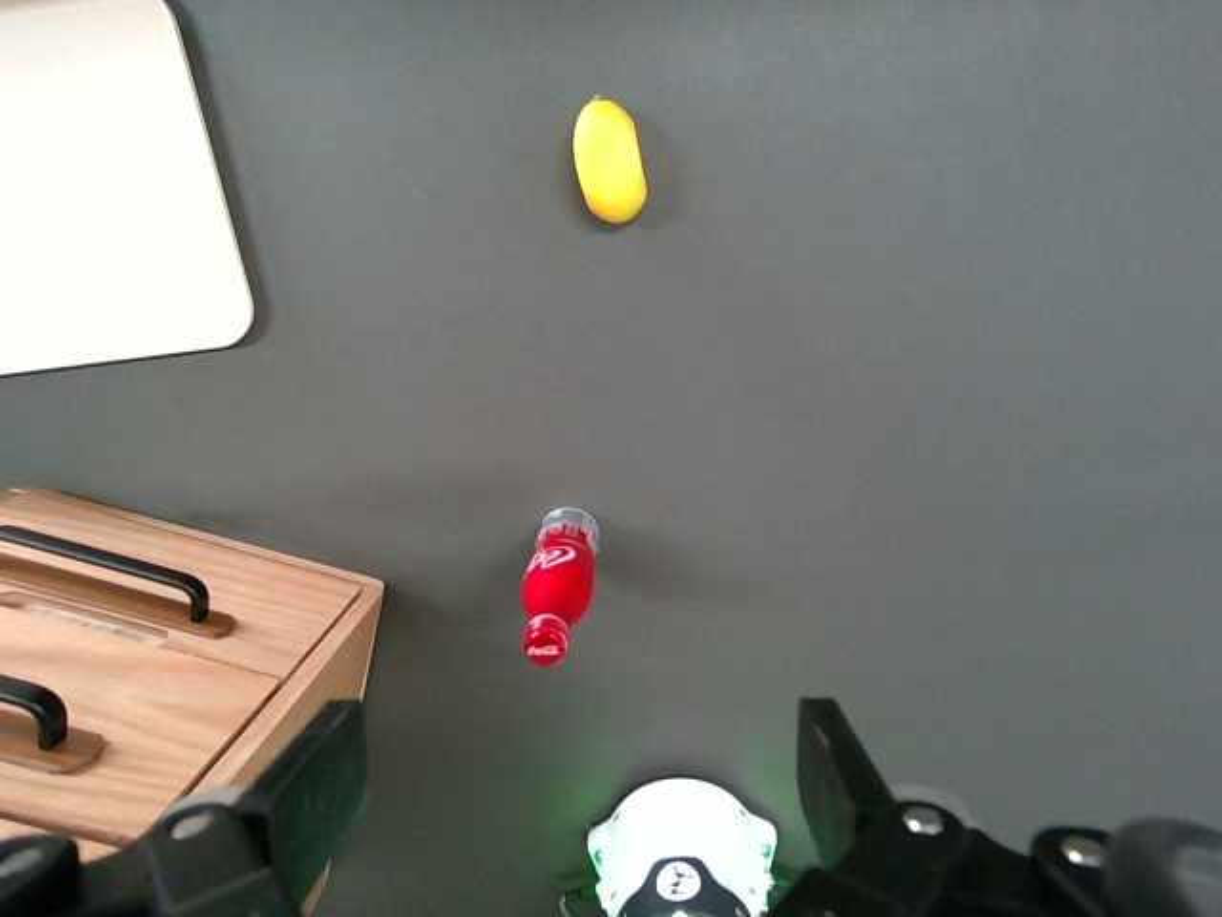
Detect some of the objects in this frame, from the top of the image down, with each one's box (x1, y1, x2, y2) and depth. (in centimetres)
- white rectangular board: [0, 0, 254, 374]; 58.3 cm
- yellow mango: [573, 97, 647, 224]; 51.8 cm
- wooden drawer cabinet: [0, 489, 384, 850]; 46.5 cm
- red Coca-Cola bottle: [521, 508, 600, 667]; 53.3 cm

